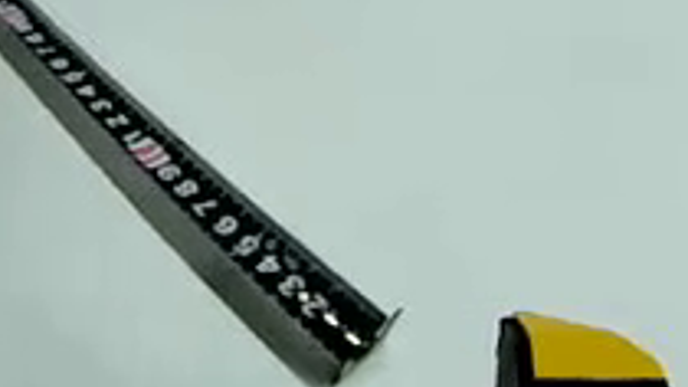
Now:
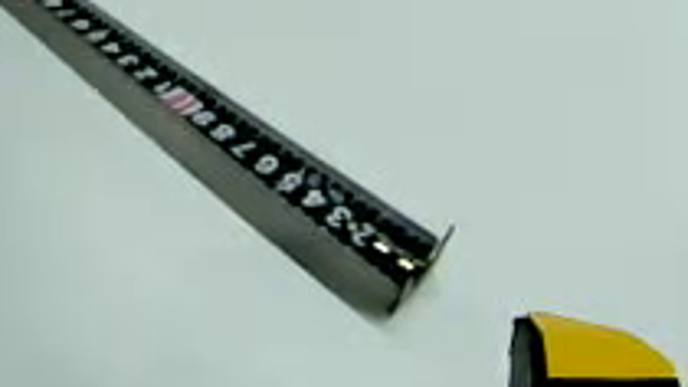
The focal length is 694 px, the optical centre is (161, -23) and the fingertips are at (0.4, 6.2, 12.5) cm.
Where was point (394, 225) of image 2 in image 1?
[345, 298]
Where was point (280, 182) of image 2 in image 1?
[236, 245]
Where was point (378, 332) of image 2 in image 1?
out of view
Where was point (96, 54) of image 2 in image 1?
[71, 96]
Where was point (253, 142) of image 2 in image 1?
[215, 201]
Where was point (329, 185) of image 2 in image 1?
[285, 251]
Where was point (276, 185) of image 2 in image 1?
[233, 248]
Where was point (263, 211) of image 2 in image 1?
[218, 273]
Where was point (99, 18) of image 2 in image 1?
[78, 57]
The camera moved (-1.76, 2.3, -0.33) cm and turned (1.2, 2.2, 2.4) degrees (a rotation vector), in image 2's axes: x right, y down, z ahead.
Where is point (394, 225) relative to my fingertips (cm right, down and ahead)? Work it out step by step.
Same point in image 1: (345, 298)
Lens distortion: too large to triangulate
Depth by eye ≈ 18.7 cm
Right of the camera ≈ 6.8 cm
Down from the camera ≈ 7.3 cm
From the fingertips = (right, down, depth) - fingertips = (6.8, 7.3, 18.7) - (0.4, 6.2, 12.5) = (6.4, 1.1, 6.2) cm
Is that point where the fingertips would close? no
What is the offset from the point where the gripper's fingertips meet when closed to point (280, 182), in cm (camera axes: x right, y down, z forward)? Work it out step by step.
Same point in image 1: (236, 245)
Lens distortion: too large to triangulate
Depth by eye ≈ 20.7 cm
Right of the camera ≈ 3.7 cm
Down from the camera ≈ 6.3 cm
From the fingertips = (right, down, depth) - fingertips = (3.7, 6.3, 20.7) - (0.4, 6.2, 12.5) = (3.3, 0.1, 8.2) cm
Is that point where the fingertips would close? no
